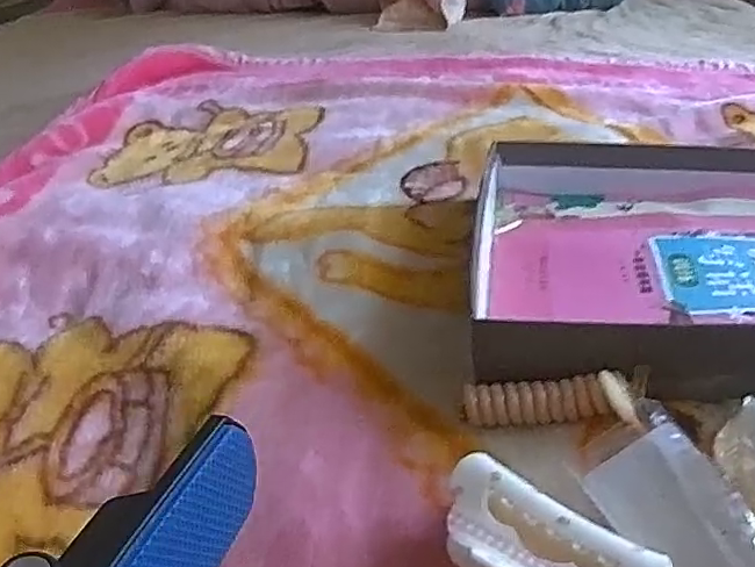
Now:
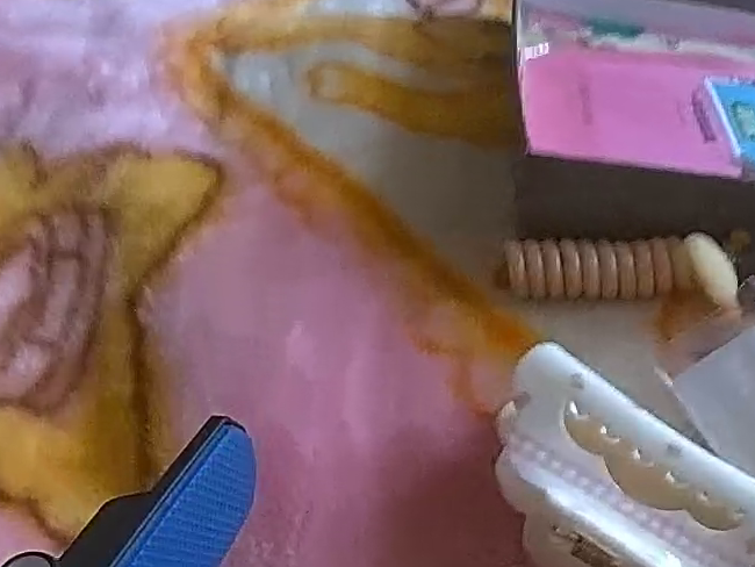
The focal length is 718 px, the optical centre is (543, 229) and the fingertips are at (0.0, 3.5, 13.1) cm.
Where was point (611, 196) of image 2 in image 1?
[551, 347]
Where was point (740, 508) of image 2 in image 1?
[610, 558]
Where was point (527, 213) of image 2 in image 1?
[482, 364]
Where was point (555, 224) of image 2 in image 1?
[504, 372]
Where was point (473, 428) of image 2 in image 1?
[435, 517]
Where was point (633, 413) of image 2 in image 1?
[533, 495]
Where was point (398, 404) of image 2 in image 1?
[383, 503]
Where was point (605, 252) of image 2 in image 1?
[538, 389]
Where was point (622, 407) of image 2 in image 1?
[525, 491]
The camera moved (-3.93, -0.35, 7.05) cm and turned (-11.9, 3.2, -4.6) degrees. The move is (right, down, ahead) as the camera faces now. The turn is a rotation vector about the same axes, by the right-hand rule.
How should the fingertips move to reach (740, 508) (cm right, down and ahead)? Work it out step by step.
In image 1: (610, 558)
Lens distortion: noticeable, but triangulation still works here
With the camera's turn undone = (610, 558) rotated by (11.9, -3.2, 4.6) degrees = (547, 393)
Disparity in x = 547 - 740 = -193 px
Pixels from centre = 547 - 543 = 4 px
Depth = (focal length · move right - pixels from centre · move ahead) / disparity = (718 · (-3.93) - 4 · 7.05) / (-193) = (-2821.74 - 28.2) / (-193) = -2849.94 / (-193) = 14.8 cm
Right of the camera ≈ 4.4 cm
Down from the camera ≈ 6.3 cm
From the fingertips = (right, down, depth) - fingertips = (4.4, 6.3, 14.8) - (0.0, 3.5, 13.1) = (4.4, 2.8, 1.7) cm
Between the fingers? no
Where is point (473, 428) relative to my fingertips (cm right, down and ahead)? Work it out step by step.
In image 1: (435, 517)
Lens distortion: too large to triangulate
Depth by eye ≈ 17.4 cm
Right of the camera ≈ -1.7 cm
Down from the camera ≈ 5.0 cm
From the fingertips = (right, down, depth) - fingertips = (-1.7, 5.0, 17.4) - (0.0, 3.5, 13.1) = (-1.7, 1.5, 4.3) cm
Between the fingers? no
